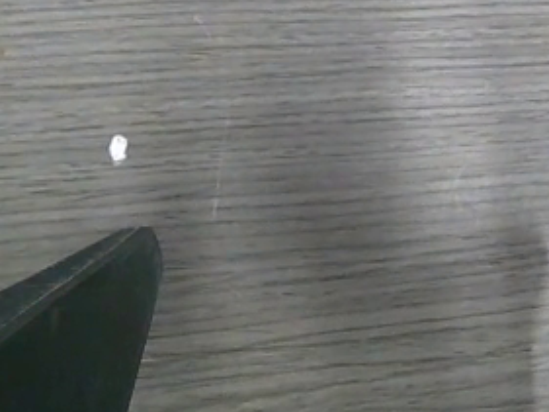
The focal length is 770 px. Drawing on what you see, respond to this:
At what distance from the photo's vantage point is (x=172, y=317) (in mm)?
160

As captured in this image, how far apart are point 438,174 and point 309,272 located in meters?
0.034

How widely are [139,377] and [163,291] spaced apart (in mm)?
18

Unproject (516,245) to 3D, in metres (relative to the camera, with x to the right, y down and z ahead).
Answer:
(0.053, 0.009, 0.163)

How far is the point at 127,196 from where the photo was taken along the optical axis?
159 millimetres

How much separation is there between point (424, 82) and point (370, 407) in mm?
70

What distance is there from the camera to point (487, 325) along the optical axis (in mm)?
163

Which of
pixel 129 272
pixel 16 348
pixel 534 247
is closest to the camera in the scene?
pixel 16 348

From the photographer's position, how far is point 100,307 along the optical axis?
0.129 m

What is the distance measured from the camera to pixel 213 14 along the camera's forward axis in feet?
0.520

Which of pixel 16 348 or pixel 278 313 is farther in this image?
pixel 278 313

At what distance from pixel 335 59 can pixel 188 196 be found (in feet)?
0.136

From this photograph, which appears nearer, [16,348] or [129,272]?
[16,348]

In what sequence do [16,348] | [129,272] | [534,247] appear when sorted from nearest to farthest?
[16,348] < [129,272] < [534,247]

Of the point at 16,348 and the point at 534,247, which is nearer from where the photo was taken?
the point at 16,348

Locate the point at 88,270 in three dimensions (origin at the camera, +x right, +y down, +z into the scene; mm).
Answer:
(-29, 10, 127)

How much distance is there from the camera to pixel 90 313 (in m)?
0.126

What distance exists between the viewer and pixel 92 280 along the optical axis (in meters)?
0.126

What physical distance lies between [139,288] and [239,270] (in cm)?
2.1

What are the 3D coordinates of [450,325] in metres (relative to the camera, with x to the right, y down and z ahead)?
(0.038, 0.026, 0.163)

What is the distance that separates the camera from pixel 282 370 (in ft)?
0.529

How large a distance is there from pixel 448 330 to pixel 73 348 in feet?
0.262

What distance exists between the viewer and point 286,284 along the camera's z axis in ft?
0.527
